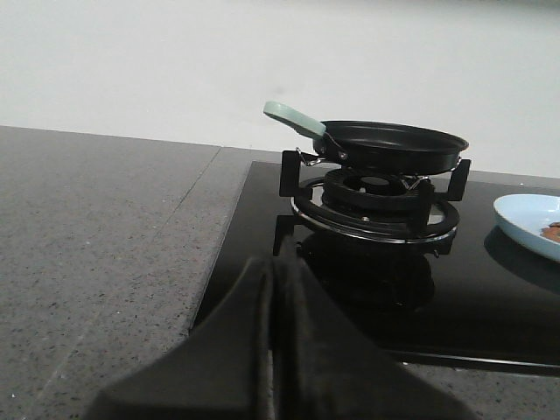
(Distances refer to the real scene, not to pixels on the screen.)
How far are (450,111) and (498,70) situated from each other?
0.09 metres

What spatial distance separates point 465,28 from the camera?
673 millimetres

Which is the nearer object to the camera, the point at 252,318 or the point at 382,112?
the point at 252,318

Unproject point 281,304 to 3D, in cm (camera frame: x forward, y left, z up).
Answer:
(10.7, 0.0, -2.9)

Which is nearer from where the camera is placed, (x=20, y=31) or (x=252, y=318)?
(x=252, y=318)

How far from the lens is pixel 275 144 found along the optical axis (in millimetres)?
742

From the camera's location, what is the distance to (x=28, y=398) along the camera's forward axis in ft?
0.67

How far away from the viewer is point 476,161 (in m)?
0.74

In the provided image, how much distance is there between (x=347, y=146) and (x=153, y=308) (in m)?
0.21

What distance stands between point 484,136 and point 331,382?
75.2cm

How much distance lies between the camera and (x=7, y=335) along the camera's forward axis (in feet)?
0.81

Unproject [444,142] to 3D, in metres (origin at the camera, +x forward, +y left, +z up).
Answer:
(0.475, -0.181, 0.053)

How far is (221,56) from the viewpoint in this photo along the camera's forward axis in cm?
69.7

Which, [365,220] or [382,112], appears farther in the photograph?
[382,112]

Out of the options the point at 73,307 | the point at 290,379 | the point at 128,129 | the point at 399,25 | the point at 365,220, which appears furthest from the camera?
the point at 128,129

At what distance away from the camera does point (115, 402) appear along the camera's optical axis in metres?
0.05

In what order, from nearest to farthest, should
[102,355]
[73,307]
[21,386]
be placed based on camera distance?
[21,386], [102,355], [73,307]

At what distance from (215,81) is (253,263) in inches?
24.85

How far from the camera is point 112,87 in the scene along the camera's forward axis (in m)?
0.72

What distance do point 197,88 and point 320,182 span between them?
0.32 metres

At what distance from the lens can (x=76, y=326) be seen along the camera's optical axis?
0.26m

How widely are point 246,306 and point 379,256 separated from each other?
295mm

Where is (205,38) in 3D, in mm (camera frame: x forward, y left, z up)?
(688, 121, 243)
